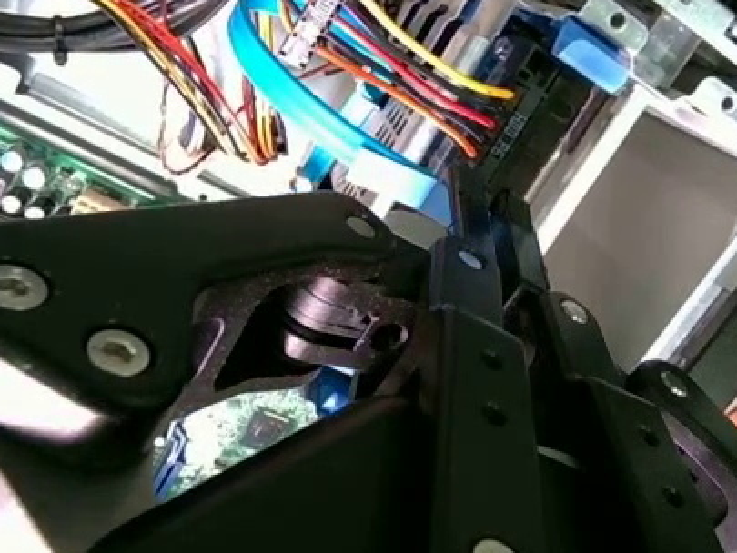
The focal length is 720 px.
[request] Checking: how far is point (x=412, y=288) from my camera right now (cm)?
[reply] The depth is 12.0 cm.
[request] how far between point (x=494, y=319) and point (x=461, y=226)
In cm, please.
[reply] Somewhere around 2.7 cm.
[request] What's the camera's distance to point (x=696, y=177) (cm)?
[reply] I'd say 22.2 cm.
[request] How far into the scene is point (x=435, y=424), counting from the camera (cm)?
[reply] Somewhere near 8.1 cm.
[request] Is point (x=643, y=330) more in the foreground than point (x=461, y=226)? Reply YES or NO.
[reply] NO
[request] Kindly provide the distance between point (x=412, y=288) and point (x=435, y=424). In cm, please.
[reply] Looks like 4.1 cm.
[request] If I'm looking through this camera, how far away is point (x=144, y=102) (cm)?
[reply] The camera is 29.7 cm from point (x=144, y=102).
[request] Check whether the distance from the camera to point (x=494, y=319) is below 5 cm. Reply YES or NO.
[reply] NO
